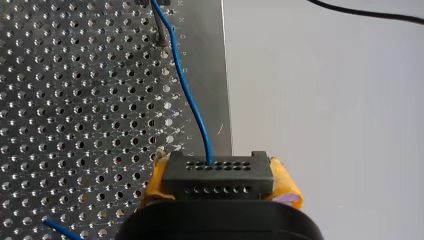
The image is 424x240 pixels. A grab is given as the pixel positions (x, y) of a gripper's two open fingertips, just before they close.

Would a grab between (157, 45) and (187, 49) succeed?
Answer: Yes

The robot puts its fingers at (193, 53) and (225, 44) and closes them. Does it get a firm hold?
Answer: No

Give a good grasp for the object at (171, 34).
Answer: [[155, 40], [188, 33]]

